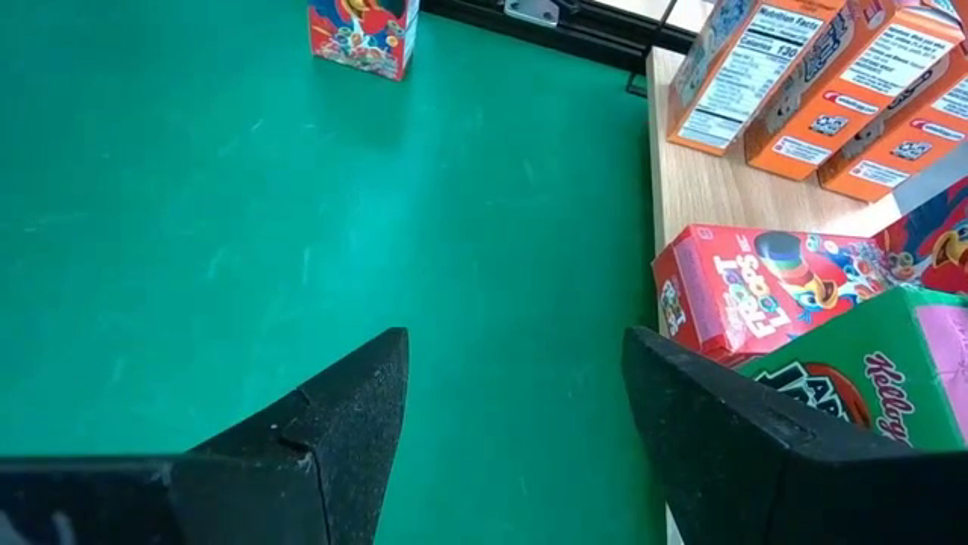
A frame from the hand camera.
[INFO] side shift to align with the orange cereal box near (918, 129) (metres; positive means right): 0.264
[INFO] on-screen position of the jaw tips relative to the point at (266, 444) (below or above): above
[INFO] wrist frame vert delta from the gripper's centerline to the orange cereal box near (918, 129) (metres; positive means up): 0.030
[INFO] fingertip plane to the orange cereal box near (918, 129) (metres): 0.221
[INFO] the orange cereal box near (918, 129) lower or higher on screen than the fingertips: higher
